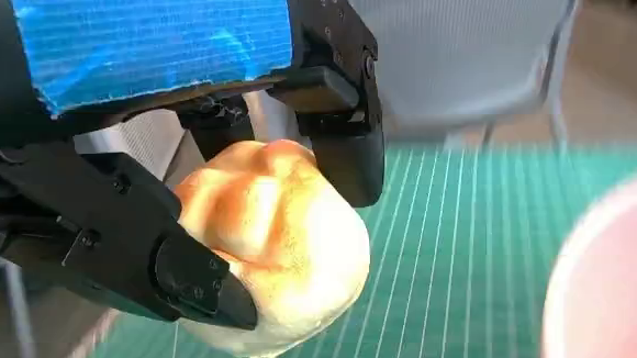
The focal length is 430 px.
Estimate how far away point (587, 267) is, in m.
0.12
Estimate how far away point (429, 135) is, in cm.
95.4
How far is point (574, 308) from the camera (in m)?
0.11
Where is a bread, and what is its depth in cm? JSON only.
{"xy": [259, 204], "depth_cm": 13.2}
